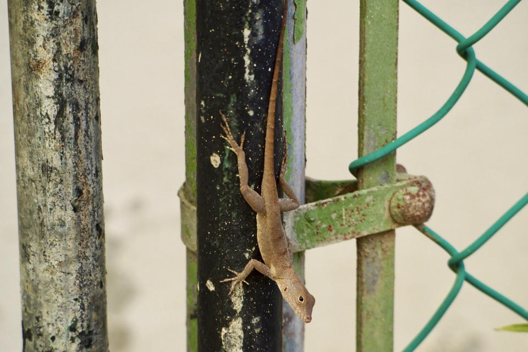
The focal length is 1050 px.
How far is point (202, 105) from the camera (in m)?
0.38
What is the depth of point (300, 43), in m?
0.42
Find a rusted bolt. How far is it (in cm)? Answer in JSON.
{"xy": [413, 203], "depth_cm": 44.8}
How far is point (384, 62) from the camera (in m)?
0.44
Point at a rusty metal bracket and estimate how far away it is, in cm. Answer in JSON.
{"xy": [341, 211], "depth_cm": 44.6}
